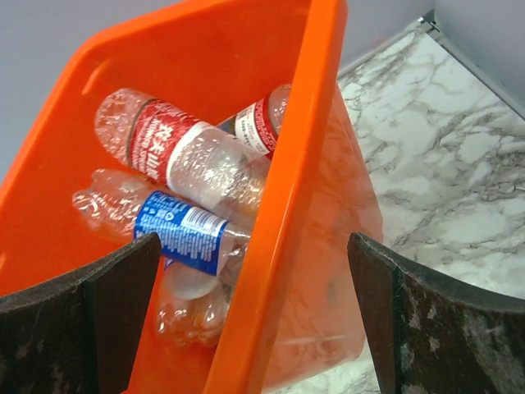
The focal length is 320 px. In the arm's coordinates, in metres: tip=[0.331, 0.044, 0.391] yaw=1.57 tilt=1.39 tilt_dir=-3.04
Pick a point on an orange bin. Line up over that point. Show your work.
Orange bin: pixel (208, 57)
Going straight down, the gripper lands at: (258, 244)
Offset right in the picture ≈ -0.070 m
Offset up in the picture ≈ 0.209 m
Picture right, in the arm's axes = (cos(yaw), sin(yaw)) = (cos(1.57), sin(1.57)) = (0.001, 1.000)
Picture up, in the arm's axes = (-sin(yaw), cos(yaw)) = (-1.000, 0.001)
Move = offset right × picture right + offset up × picture up = -0.070 × (0.001, 1.000) + 0.209 × (-1.000, 0.001) = (-0.209, -0.070) m
Goal = tip + move = (0.331, 0.044) + (-0.209, -0.070) = (0.122, -0.026) m
Distance to move = √((-0.209)² + (-0.070)²) = 0.220 m
Lined up before moving (within 0.02 m)? 0.220 ≥ 0.02, so no
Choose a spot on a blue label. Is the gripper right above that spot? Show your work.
Blue label: pixel (190, 231)
Going straight down, the gripper lands at: (258, 244)
Offset right in the picture ≈ -0.100 m
Offset up in the picture ≈ 0.049 m
Picture right, in the arm's axes = (cos(yaw), sin(yaw)) = (cos(1.57), sin(1.57)) = (0.001, 1.000)
Picture up, in the arm's axes = (-sin(yaw), cos(yaw)) = (-1.000, 0.001)
Move = offset right × picture right + offset up × picture up = -0.100 × (0.001, 1.000) + 0.049 × (-1.000, 0.001) = (-0.049, -0.100) m
Goal = tip + move = (0.331, 0.044) + (-0.049, -0.100) = (0.282, -0.056) m
Distance to move = √((-0.049)² + (-0.100)²) = 0.111 m
Lined up (within 0.02 m)? 0.111 ≥ 0.02, so no
